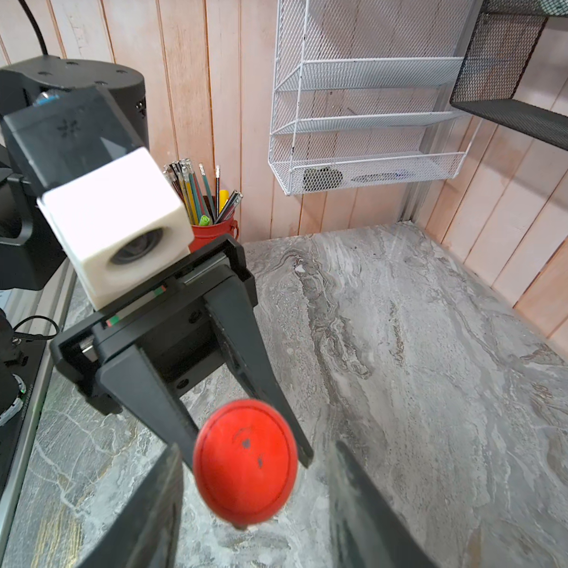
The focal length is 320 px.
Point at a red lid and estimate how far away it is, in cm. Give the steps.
Pixel: (246, 458)
Edges: (193, 473), (296, 451)
Apparent span = √((296 - 193)² + (473 - 451)²) = 105 px
True span ≈ 3.2 cm
Depth = focal length · true span / apparent span = 320 · 3.2 / 105 = 9.8 cm
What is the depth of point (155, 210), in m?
0.087
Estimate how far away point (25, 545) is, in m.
0.295
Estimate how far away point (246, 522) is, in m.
0.094
